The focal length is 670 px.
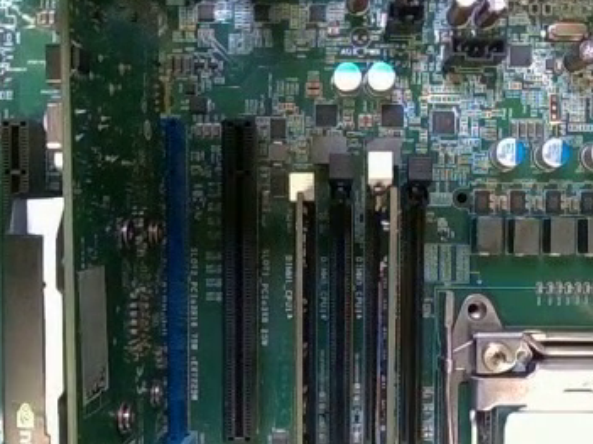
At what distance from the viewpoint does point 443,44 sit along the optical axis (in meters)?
0.191

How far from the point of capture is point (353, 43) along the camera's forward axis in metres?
0.193

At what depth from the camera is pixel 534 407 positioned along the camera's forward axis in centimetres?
18.1

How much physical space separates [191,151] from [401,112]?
0.200 feet

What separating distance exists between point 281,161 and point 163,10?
51 mm

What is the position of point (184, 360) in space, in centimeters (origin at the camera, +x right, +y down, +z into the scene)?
(-3.2, 4.0, 19.3)

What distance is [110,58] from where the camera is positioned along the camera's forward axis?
0.144 m

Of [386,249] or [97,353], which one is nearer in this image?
[97,353]

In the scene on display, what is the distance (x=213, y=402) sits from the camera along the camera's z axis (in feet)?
0.630

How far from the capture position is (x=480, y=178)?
0.190 m

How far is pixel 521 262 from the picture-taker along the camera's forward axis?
0.617 feet

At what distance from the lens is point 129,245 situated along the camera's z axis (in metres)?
0.152

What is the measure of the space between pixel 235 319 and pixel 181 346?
0.69 inches

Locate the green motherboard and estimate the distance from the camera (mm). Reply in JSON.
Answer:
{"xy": [571, 78], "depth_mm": 190}

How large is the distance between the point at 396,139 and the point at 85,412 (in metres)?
0.111

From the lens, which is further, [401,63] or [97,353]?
[401,63]

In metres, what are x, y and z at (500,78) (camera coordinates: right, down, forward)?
(0.059, -0.041, 0.191)
